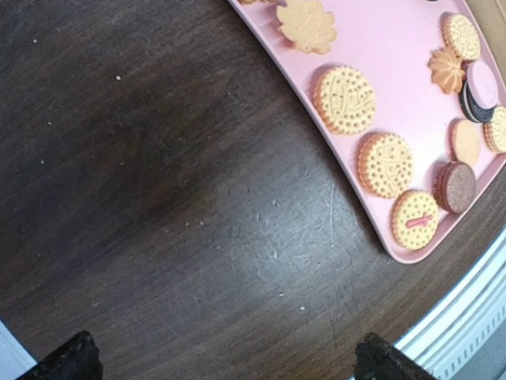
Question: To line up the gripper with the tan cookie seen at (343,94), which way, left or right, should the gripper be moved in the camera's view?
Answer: right

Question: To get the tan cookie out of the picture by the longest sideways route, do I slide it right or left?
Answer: left

